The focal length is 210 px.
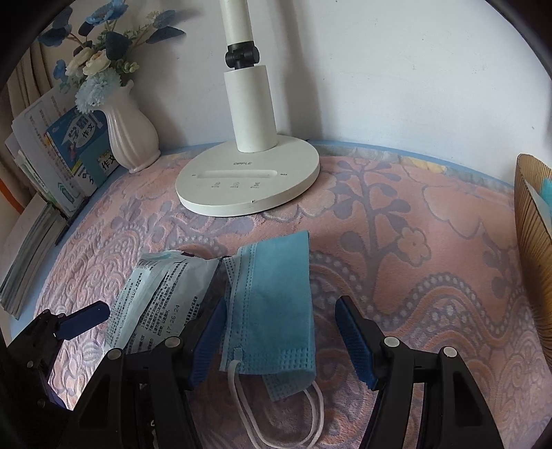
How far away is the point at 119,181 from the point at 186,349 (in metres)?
0.371

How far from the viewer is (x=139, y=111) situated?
26.6cm

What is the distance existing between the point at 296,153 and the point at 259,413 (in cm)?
22.4

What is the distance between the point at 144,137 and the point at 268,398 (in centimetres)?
40.2

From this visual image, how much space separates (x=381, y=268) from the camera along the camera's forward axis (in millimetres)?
130

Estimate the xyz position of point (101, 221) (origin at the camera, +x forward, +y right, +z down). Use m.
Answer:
(0.221, -0.247, -0.033)

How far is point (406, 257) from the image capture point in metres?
0.131

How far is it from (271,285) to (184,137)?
1.138 ft

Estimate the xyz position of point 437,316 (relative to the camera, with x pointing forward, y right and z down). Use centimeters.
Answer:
(10.2, 10.2, 4.5)

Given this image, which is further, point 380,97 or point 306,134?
point 306,134

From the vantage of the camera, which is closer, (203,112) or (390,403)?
(390,403)

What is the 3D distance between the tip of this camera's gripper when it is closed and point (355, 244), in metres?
0.067

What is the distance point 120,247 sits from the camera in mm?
187

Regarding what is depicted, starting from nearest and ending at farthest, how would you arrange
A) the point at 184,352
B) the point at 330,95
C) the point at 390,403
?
the point at 390,403
the point at 184,352
the point at 330,95

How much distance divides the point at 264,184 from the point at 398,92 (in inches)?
7.95

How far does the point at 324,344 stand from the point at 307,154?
178 mm

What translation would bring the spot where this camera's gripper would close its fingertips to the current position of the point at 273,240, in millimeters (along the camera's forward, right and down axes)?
(6, -4, -39)

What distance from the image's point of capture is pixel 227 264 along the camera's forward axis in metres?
0.137

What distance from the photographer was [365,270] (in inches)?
5.19

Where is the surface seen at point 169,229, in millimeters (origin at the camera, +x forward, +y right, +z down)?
(185, -104, -15)

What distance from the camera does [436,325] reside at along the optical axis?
0.099 m

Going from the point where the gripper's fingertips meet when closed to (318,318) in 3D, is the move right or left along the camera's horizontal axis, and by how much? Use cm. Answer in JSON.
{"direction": "right", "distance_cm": 2.2}

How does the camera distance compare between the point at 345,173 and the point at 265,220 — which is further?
the point at 345,173

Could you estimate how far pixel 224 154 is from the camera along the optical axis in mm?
231

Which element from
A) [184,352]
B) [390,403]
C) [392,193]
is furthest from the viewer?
[392,193]

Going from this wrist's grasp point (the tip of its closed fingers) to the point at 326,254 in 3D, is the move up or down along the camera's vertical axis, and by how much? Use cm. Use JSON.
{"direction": "up", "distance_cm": 3.0}

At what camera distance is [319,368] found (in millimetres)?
102
